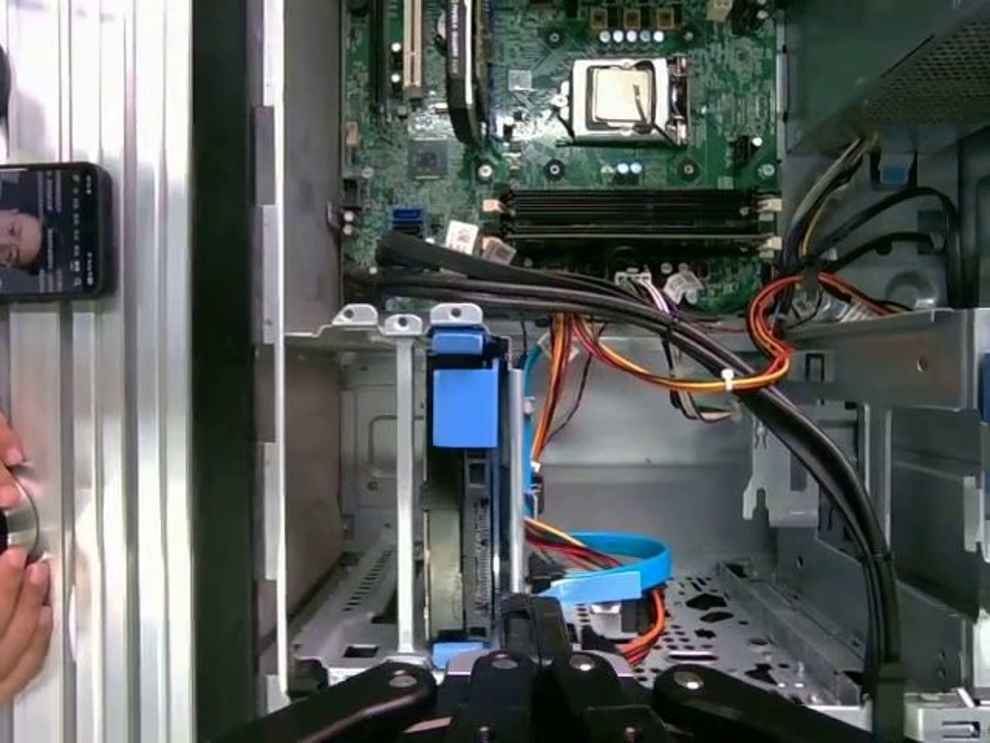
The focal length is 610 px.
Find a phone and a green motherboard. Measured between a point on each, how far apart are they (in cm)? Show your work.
Phone: pixel (56, 205), depth ≈ 35.2 cm
Green motherboard: pixel (407, 161), depth ≈ 34.3 cm
Difference across the image ≈ 20.7 cm
Depth difference = 35.2 − 34.3 = 0.9 cm
Distance = √(difference across the image² + depth difference²) = √(20.7² + 0.9²) = 20.7 cm
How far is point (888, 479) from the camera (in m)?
0.240
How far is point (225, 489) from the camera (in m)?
0.190
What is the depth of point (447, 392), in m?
0.204
